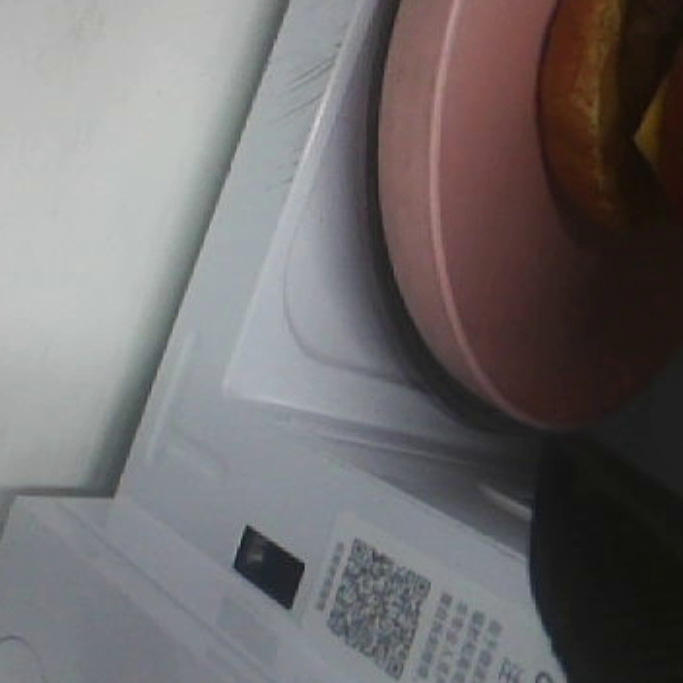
Say the burger is blown leftward. Does it drift toward the middle or the edge of the image?
1) the middle 2) the edge
1
Would cropping away the right half of this picture keep the burger in view?
1) yes 2) no
2
